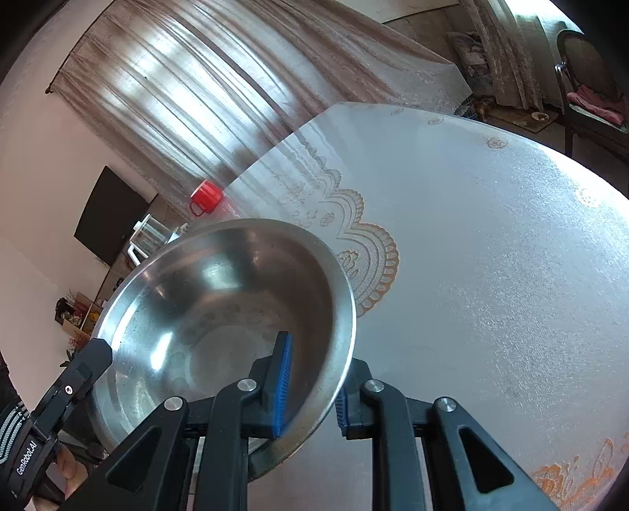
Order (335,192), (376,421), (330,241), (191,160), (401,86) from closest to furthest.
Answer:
(376,421), (330,241), (335,192), (401,86), (191,160)

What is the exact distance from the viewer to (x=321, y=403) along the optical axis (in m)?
0.074

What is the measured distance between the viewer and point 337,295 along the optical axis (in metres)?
0.104

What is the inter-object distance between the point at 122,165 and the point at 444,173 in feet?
7.446

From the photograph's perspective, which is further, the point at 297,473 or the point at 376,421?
the point at 297,473

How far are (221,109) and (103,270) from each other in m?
2.140

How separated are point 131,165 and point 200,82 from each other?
86.7cm

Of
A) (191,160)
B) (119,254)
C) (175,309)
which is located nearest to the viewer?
(175,309)

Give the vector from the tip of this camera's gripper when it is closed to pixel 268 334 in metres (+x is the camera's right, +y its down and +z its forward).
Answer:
(-0.027, 0.002, 0.020)

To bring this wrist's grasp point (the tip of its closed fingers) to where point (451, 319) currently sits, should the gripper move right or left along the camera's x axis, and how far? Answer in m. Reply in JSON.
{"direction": "right", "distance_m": 0.085}

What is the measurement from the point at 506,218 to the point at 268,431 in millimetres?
194

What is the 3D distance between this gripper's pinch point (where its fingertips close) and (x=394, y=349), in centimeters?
5.4

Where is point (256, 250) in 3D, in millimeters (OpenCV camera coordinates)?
(-34, -15, 155)

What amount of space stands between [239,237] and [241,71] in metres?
1.748

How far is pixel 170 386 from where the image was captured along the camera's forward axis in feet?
0.444

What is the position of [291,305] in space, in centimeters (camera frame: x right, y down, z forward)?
(-1.0, 1.9, 14.5)

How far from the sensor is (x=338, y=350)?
8.6 centimetres

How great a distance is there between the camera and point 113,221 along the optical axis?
171.1 cm

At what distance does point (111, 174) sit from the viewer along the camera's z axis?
4.744 feet

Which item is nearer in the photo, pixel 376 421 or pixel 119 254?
pixel 376 421

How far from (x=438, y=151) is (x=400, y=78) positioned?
1.490 metres

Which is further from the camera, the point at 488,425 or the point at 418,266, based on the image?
the point at 418,266

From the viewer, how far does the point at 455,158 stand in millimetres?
195

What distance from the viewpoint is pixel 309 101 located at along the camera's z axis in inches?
53.80

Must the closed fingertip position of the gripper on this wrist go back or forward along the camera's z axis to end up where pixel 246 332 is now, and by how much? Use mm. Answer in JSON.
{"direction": "forward", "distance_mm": 26}

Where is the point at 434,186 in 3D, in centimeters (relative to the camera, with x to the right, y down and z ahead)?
(11.8, -8.2, 19.4)

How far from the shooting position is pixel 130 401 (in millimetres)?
108
